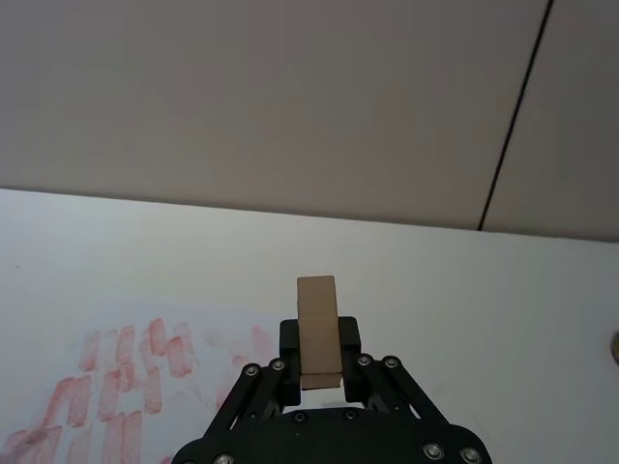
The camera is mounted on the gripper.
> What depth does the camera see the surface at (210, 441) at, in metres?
0.106 metres
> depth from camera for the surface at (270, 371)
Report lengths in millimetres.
152 millimetres
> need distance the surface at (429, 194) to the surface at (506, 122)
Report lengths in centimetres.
10.1 centimetres
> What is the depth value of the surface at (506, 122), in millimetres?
350 millimetres
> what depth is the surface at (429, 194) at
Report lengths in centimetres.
41.1 centimetres
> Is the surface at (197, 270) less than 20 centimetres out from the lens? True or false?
false
